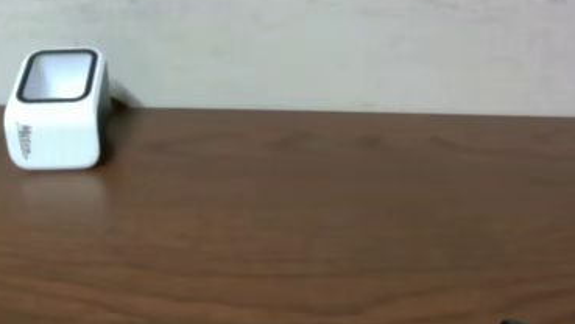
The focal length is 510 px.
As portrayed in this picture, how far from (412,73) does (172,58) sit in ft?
0.90

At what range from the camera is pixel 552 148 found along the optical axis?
55.1 cm

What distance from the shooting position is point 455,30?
1.882 feet

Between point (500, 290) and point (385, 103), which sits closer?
point (500, 290)

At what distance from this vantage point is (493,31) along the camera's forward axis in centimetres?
57.6

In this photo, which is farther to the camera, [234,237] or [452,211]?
[452,211]

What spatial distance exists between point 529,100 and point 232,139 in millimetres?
341

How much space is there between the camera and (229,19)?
0.56 metres

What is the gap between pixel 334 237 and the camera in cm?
39.9

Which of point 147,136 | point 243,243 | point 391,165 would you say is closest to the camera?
point 243,243

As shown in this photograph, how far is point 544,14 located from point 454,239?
30.1cm

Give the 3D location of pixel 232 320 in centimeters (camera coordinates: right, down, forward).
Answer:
(-3.5, 10.1, 31.6)

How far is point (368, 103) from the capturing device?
61.1 cm

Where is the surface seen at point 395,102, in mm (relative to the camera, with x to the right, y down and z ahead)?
(122, -68, 611)

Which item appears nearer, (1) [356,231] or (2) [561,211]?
(1) [356,231]

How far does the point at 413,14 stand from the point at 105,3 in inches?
13.21

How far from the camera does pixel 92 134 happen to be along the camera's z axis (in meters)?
0.46

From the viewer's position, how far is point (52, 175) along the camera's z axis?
0.46 meters

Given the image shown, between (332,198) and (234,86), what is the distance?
220mm

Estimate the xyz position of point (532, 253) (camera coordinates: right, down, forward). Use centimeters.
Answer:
(18.0, 6.9, 39.5)

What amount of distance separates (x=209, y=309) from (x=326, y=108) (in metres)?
0.34

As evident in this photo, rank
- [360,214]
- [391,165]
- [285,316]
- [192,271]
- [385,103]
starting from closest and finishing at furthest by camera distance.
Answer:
[285,316], [192,271], [360,214], [391,165], [385,103]

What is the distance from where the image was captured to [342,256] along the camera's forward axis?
1.241 ft
